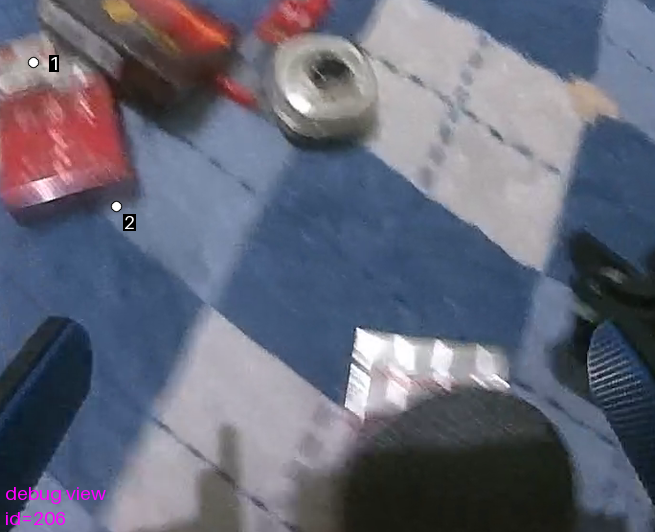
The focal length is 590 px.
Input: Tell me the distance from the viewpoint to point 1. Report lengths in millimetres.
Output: 247
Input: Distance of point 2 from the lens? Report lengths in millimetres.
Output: 252
